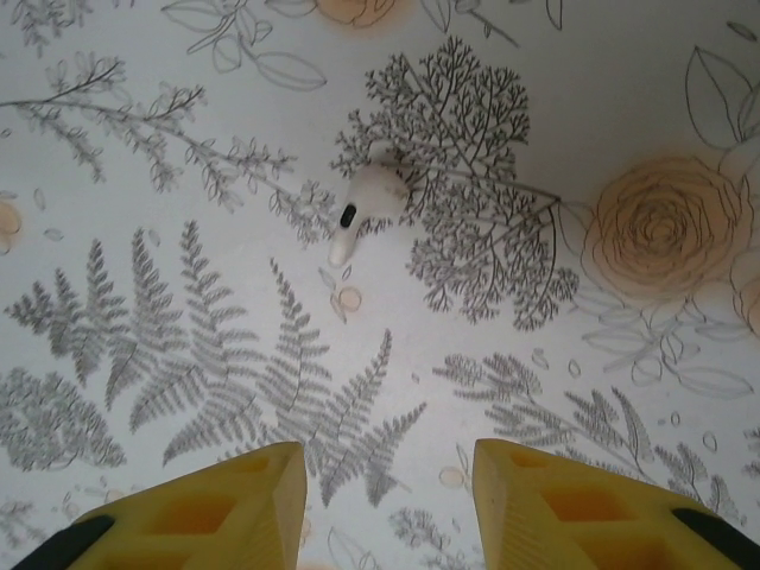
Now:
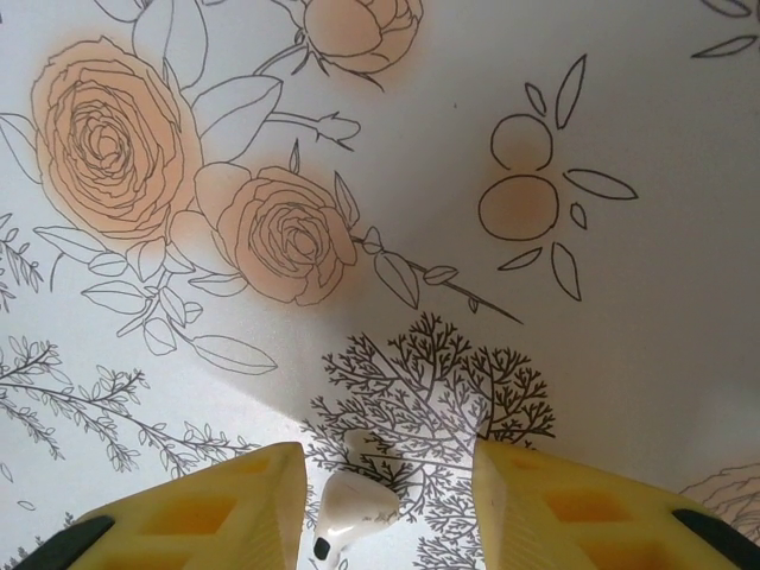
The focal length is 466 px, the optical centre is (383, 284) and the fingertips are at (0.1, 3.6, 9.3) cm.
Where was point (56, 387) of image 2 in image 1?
[114, 106]
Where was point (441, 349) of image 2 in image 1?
[458, 67]
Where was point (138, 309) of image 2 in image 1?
[213, 27]
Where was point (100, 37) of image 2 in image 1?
out of view
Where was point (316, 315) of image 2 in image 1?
[367, 36]
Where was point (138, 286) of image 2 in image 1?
[217, 5]
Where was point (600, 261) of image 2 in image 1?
out of view
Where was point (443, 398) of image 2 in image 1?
[453, 110]
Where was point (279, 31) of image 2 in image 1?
out of view
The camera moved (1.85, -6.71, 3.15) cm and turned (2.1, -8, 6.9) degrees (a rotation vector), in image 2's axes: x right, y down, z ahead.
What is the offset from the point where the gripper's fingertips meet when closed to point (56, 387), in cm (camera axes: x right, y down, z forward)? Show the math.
In image 1: (114, 106)
Lens distortion: small
Without the rotation = (114, 106) rotated by (-2.1, 8, -6.9) degrees = (181, 164)
Parallax in y = 164 - 387 = -223 px
Pixels from centre = 164 - 284 = -120 px
Depth = (focal length * move down - pixels from centre * move ahead) / parallax = (466 * (-6.71) - (-120) * 3.15) / (-223) = (-3126.86 - (-378)) / (-223) = -2748.86 / (-223) = 12.3 cm
Right of the camera ≈ -8.8 cm
Down from the camera ≈ 2.8 cm
From the fingertips = (right, down, depth) - fingertips = (-8.8, 2.8, 12.3) - (0.1, 3.6, 9.3) = (-8.9, -0.8, 3.0) cm
Between the fingers? no
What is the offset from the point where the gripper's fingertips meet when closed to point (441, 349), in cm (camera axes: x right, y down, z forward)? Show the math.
In image 1: (458, 67)
Lens distortion: small
Without the rotation = (458, 67) rotated by (-2.1, 8, -6.9) degrees = (498, 70)
Parallax in y = 70 - 349 = -279 px
Pixels from centre = 70 - 284 = -214 px
Depth = (focal length * move down - pixels from centre * move ahead) / parallax = (466 * (-6.71) - (-214) * 3.15) / (-279) = (-3126.86 - (-674.1)) / (-279) = -2452.76 / (-279) = 8.8 cm
Right of the camera = (x - centre x) * depth / focal length = (441 - 383) * 8.8 / 466 = 1.1 cm
Down from the camera = (y - centre y) * depth / focal length = (349 - 284) * 8.8 / 466 = 1.2 cm
From the fingertips = (right, down, depth) - fingertips = (1.1, 1.2, 8.8) - (0.1, 3.6, 9.3) = (1.0, -2.4, -0.5) cm
Between the fingers? no
